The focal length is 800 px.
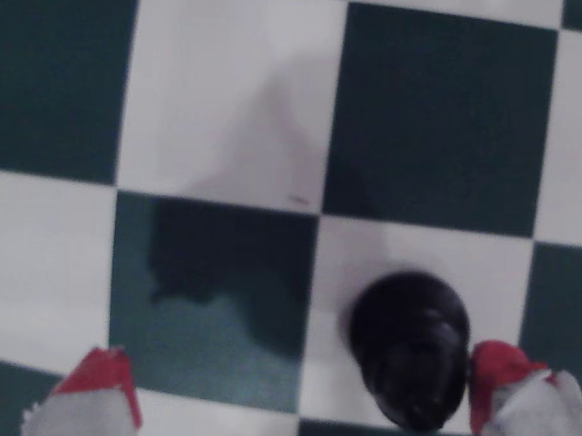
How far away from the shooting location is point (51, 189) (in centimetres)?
14.3

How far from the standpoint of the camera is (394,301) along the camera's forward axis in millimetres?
132

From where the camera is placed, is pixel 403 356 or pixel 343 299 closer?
pixel 403 356

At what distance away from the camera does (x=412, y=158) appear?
0.14m

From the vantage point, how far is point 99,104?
0.456 ft

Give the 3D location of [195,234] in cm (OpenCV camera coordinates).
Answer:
(-1.7, 0.3, 14.2)

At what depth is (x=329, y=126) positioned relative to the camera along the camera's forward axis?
0.14 metres

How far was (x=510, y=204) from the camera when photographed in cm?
13.5

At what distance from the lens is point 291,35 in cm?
13.3

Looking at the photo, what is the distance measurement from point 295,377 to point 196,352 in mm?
19

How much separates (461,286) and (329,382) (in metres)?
0.03

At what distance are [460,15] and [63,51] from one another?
0.235ft

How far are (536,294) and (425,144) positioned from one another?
0.03 metres

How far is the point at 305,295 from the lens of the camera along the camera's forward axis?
0.464 ft

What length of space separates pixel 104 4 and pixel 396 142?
0.06m

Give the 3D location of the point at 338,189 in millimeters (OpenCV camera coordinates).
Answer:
(8, -5, 137)

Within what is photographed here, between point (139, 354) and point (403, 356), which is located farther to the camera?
point (139, 354)

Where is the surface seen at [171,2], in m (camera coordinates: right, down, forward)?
(-0.022, -0.038, 0.134)

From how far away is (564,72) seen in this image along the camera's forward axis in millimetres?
130
